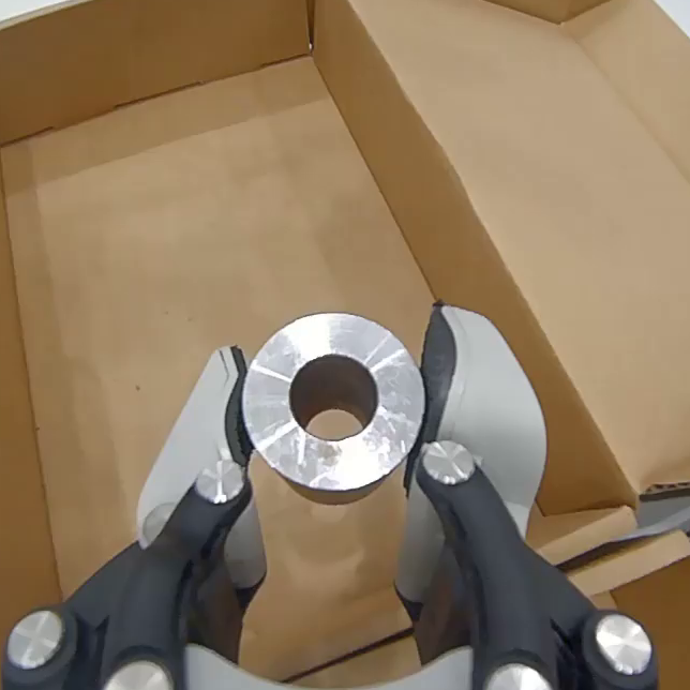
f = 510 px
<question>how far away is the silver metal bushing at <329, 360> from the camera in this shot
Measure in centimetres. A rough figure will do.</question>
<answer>11 centimetres.</answer>
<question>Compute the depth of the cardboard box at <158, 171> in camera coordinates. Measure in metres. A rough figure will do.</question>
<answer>0.29 metres.</answer>
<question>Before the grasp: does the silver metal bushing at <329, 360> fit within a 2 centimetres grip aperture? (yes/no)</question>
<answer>No.</answer>
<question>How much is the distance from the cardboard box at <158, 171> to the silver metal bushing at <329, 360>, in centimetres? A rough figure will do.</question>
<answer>23 centimetres.</answer>
